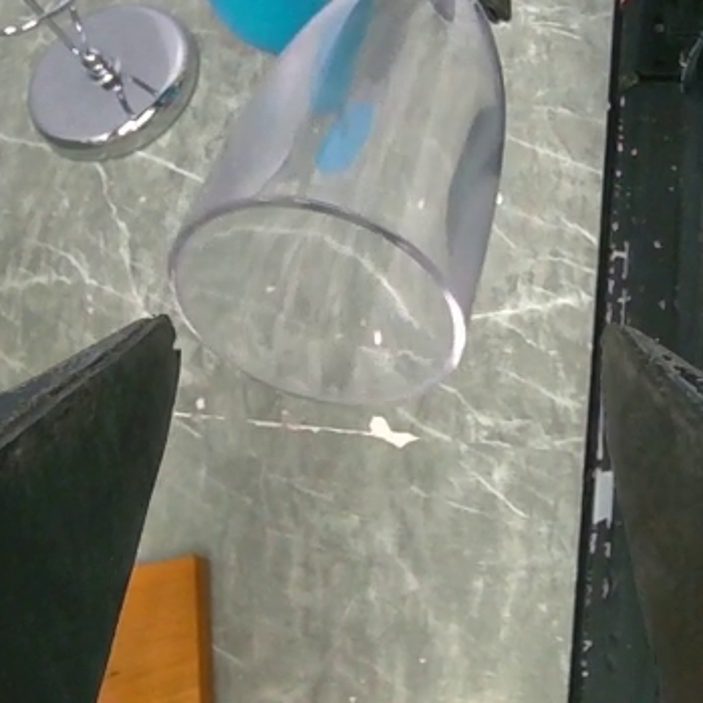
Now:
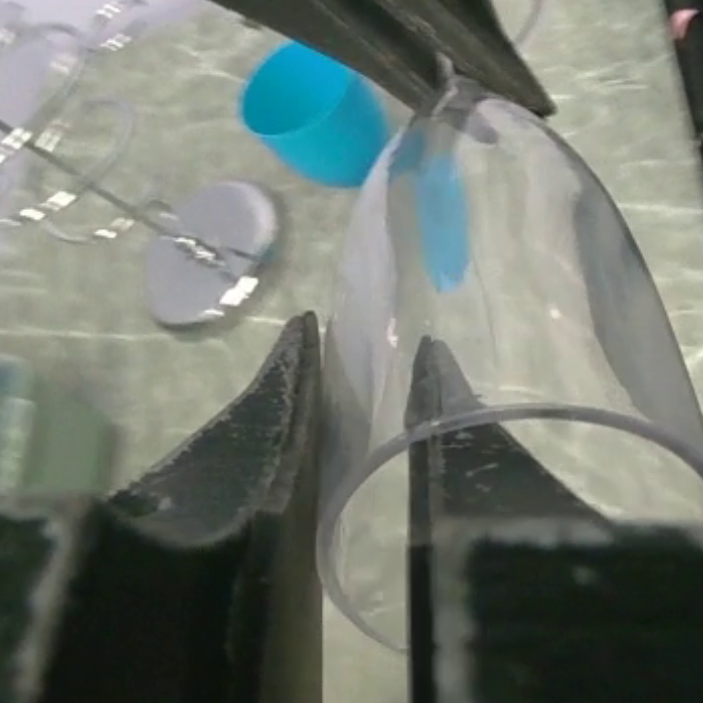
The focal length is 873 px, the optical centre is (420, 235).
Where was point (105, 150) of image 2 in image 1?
out of view
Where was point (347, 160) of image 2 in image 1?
[275, 23]
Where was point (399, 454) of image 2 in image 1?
moved
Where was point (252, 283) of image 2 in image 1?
[146, 117]
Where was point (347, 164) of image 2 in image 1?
[274, 27]
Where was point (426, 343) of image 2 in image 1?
moved
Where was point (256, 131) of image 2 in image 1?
out of view
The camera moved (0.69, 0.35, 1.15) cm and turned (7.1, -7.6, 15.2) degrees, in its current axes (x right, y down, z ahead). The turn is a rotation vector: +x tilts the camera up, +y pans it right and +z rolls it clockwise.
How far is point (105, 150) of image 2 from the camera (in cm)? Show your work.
Match in image 1: out of view, so can't triangulate
Depth by eye ≈ 91.0 cm
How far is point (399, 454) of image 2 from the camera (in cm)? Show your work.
Match in image 1: it moved, so can't triangulate
Depth by eye ≈ 8.9 cm
